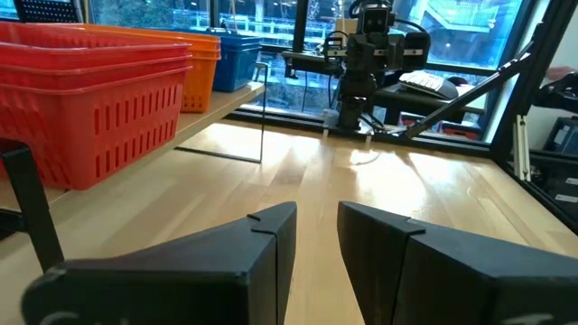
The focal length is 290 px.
<question>To aim straight at the blue basket near (239, 46), how far up or down in the gripper's frame should the gripper travel, in cm?</question>
<answer>up 7.2 cm</answer>
<question>How much should the hand move in the plane normal to the approach direction to point right at the red basket near (91, 127), in cm?</question>
<answer>left 12.0 cm, up 2.1 cm</answer>
<question>Along the hand's up/down axis, how far is the orange basket near (203, 49) from the gripper's pointing line, in cm?</question>
<answer>up 6.5 cm</answer>
<question>How far sideways must you move the gripper to be aligned with the orange basket near (203, 49), in cm?</question>
<answer>left 9.3 cm</answer>
<question>How far ahead, along the approach direction, is the blue basket near (239, 46) from the gripper fingers, in cm?</question>
<answer>31.7 cm</answer>
